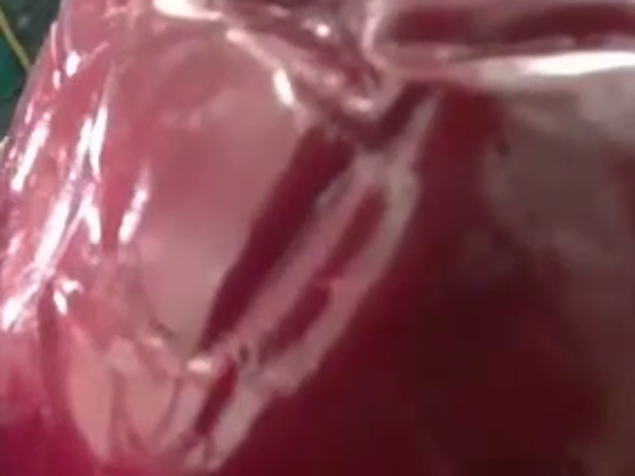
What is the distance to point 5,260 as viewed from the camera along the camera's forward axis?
2.65 inches

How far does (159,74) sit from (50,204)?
0.053ft

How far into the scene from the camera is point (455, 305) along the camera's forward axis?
5.5 cm

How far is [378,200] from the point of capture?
5.5cm

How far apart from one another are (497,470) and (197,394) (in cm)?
2.2

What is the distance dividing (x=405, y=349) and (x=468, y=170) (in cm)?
1.4

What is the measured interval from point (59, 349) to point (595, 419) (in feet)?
0.139

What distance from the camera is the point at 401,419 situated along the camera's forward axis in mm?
54

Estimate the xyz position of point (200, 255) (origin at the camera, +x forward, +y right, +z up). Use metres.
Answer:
(0.057, -0.009, -0.001)

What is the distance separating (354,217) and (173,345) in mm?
17

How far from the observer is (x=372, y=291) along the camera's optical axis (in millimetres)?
54

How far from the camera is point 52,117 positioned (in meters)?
0.070

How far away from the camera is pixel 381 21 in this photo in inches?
2.49

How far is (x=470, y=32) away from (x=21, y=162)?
45 millimetres

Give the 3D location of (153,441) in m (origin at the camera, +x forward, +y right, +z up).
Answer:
(0.055, -0.013, -0.015)

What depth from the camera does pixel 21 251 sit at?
66 millimetres

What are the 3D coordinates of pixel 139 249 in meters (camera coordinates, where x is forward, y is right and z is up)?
(0.059, -0.015, -0.001)

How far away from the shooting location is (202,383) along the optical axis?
55mm
